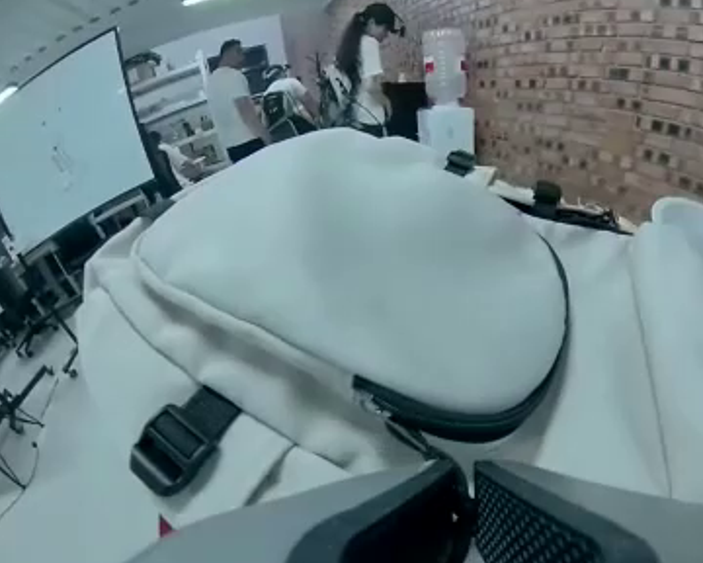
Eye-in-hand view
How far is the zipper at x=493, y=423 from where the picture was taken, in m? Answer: Its depth is about 0.121 m.
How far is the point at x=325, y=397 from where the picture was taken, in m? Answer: Its depth is about 0.146 m.
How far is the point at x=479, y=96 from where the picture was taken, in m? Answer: Its depth is about 1.595 m.
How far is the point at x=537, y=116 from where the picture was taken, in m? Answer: Its depth is about 1.223 m.
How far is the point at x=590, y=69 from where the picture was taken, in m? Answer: Its depth is about 0.844 m.
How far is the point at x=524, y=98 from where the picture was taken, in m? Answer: Its depth is about 1.265 m.
